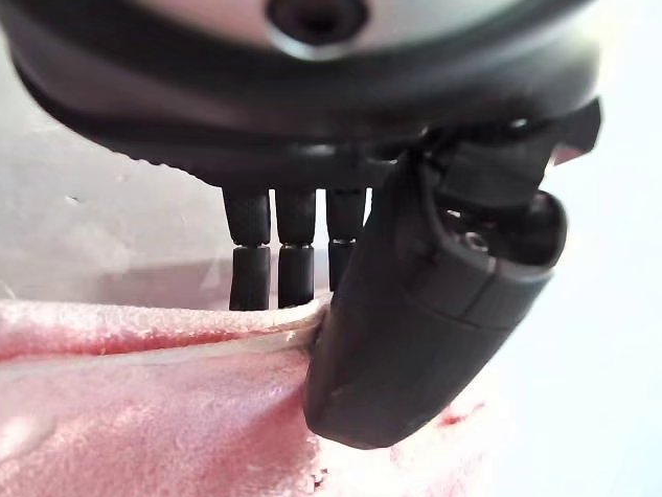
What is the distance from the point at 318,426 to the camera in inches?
3.22

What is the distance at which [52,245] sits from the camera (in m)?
0.193

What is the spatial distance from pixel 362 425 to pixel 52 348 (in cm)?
10.3

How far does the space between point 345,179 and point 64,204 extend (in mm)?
207

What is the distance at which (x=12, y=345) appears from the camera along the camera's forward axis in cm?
9.9

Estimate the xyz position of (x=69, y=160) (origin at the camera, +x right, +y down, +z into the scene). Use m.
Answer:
(-0.157, -0.053, 0.192)

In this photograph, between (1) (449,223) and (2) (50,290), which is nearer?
(1) (449,223)

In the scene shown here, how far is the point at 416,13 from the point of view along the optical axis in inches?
1.56

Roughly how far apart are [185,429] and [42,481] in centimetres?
4.8

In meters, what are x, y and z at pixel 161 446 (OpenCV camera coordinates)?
(-0.055, 0.064, 0.100)

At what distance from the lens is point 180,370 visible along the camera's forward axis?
0.102m

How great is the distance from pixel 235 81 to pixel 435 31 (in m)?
0.029

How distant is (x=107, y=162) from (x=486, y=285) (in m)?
0.226

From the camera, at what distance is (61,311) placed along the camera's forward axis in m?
0.100

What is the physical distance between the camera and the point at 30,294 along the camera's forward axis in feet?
0.623

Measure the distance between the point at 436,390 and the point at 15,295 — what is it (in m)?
0.246

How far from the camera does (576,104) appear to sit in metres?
0.048

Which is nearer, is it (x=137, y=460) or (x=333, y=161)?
(x=333, y=161)

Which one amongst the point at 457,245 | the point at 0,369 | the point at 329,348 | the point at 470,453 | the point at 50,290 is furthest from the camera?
the point at 50,290

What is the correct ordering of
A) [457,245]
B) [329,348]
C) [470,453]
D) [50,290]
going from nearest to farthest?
[457,245] < [329,348] < [470,453] < [50,290]

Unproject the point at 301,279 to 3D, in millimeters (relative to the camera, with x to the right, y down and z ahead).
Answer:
(-12, 14, 134)

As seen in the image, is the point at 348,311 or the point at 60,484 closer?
the point at 348,311

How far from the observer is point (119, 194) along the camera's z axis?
0.198 meters
